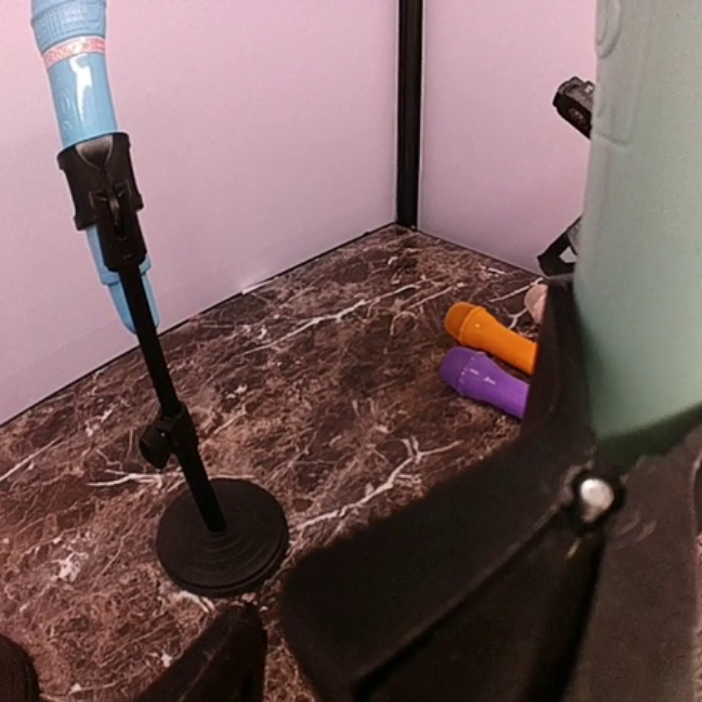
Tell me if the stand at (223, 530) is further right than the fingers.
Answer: no
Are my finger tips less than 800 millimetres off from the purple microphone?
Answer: yes
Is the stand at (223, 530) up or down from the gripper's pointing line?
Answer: Move the gripper down.
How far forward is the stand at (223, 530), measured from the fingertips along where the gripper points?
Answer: The stand at (223, 530): 223 millimetres.
